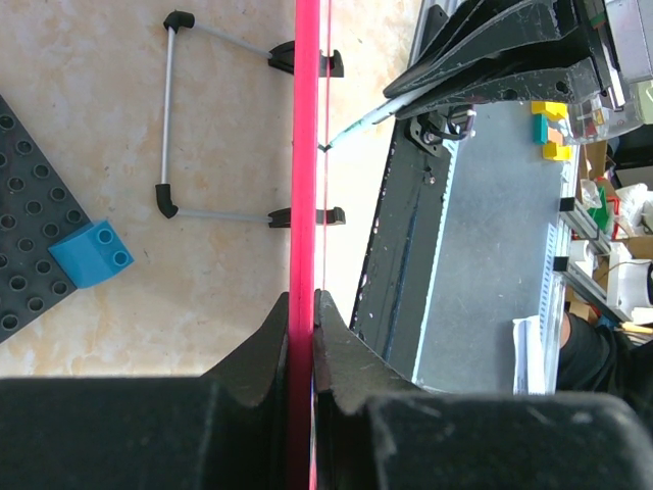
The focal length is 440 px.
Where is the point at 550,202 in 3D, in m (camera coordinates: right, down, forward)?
(0.425, -0.081, 0.860)

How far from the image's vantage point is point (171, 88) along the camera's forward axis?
0.33 meters

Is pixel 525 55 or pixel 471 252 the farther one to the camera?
pixel 471 252

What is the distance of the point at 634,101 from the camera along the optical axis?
813 millimetres

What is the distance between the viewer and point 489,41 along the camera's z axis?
242 millimetres

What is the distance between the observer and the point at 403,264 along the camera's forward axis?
531mm

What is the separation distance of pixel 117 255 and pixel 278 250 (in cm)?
16.2

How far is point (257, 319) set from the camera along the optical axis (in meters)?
0.38

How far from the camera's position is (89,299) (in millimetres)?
285

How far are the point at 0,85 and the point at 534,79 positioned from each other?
0.31 m

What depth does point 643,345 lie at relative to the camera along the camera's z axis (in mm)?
1129

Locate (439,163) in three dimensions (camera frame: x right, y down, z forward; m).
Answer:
(0.147, -0.107, 0.588)

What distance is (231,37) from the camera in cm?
36.7

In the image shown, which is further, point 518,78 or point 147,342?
point 147,342

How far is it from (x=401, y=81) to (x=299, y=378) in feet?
0.83

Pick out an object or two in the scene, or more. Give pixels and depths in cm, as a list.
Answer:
- whiteboard (305, 154): 10.4 cm

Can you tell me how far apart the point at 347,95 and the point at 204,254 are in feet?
0.79

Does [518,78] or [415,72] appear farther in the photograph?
[415,72]
